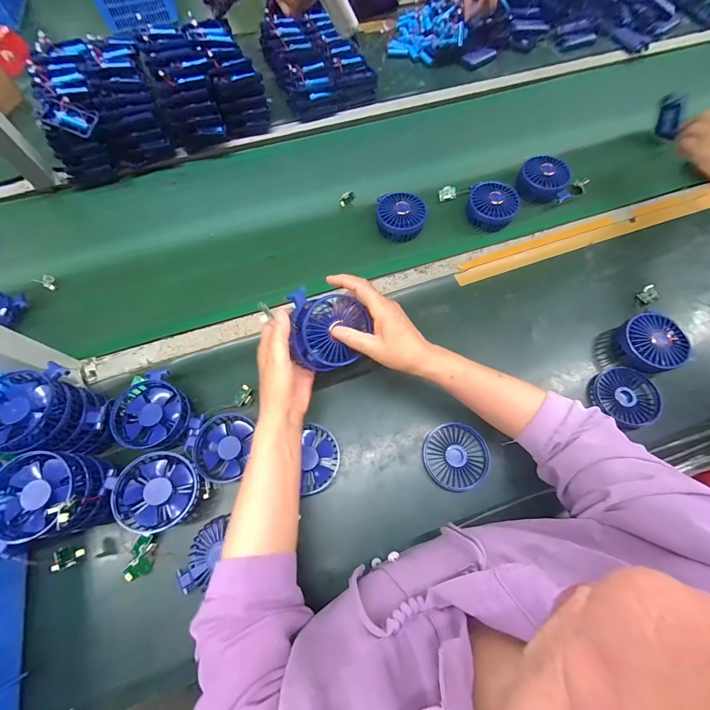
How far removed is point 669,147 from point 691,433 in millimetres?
582

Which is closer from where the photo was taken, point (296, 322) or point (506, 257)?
point (296, 322)

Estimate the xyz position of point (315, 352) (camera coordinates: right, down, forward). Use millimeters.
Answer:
(-49, -3, 406)

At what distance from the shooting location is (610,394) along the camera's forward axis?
1.591ft

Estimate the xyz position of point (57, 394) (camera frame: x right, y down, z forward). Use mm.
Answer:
(-353, 46, 390)

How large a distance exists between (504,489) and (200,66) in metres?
0.912

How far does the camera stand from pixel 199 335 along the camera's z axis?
0.525 m

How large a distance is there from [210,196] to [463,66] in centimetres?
67.9

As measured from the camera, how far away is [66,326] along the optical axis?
0.558 m

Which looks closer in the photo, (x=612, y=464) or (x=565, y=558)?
(x=565, y=558)

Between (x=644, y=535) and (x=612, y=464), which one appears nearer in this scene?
(x=644, y=535)

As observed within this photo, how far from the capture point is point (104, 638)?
1.407 feet

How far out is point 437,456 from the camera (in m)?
0.460

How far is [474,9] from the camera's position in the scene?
743mm

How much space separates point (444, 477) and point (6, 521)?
0.511 m

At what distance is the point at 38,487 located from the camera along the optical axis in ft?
1.209

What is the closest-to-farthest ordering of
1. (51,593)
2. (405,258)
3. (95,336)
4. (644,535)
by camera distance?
(644,535)
(51,593)
(95,336)
(405,258)

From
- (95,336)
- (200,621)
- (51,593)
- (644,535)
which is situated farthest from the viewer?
(95,336)

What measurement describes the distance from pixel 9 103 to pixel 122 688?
1.096m

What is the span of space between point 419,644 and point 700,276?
729 mm

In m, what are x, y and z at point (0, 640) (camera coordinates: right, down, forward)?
(-0.384, 0.309, 0.357)

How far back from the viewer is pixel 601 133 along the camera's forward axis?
0.892m

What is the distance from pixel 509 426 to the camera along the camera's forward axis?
1.344ft
